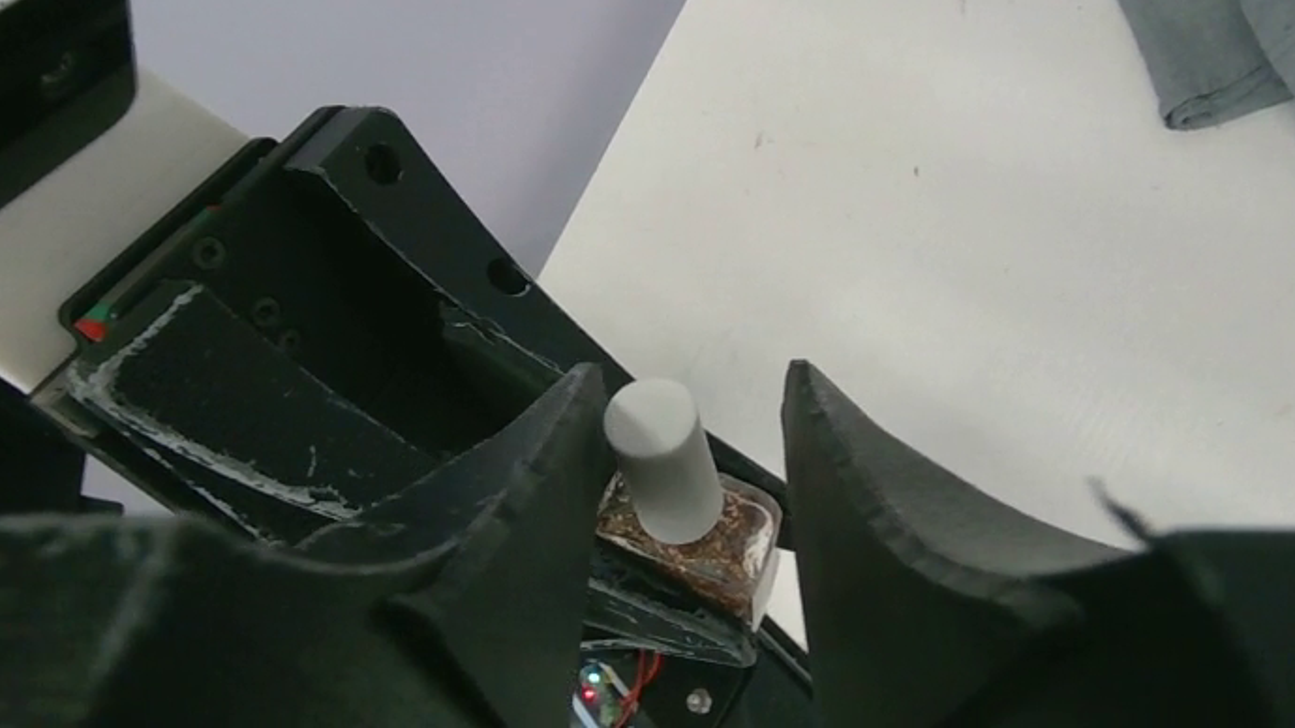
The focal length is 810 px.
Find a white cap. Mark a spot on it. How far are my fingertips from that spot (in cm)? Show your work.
Where the fingertips would meet: pixel (696, 381), depth ≈ 14.9 cm
White cap: pixel (654, 432), depth ≈ 12.7 cm
Forward = object depth - fingertip depth = 12.7 - 14.9 = -2.2 cm
Right of the fingertips ≈ -0.6 cm
Down from the fingertips ≈ 0.5 cm
Straight-line distance = √(forward² + right² + down²) = √((-2.2)² + (-0.6)² + 0.5²) = 2.3 cm
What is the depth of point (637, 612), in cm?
15.1
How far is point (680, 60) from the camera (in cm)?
67.2
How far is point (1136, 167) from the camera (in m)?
0.411
